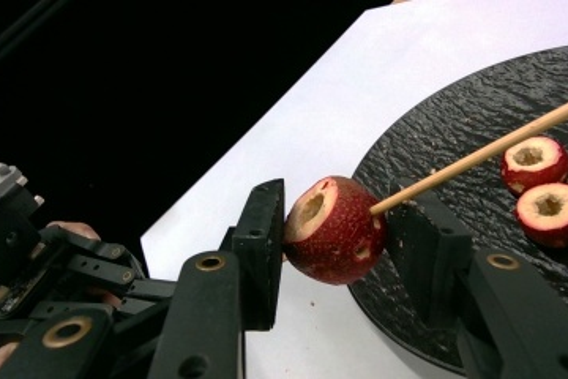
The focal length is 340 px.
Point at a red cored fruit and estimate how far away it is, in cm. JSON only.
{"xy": [333, 232], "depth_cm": 8.9}
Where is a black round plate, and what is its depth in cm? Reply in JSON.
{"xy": [452, 119], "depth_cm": 24.5}
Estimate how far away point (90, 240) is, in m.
0.21
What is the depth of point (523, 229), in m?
0.16
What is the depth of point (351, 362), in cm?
19.0
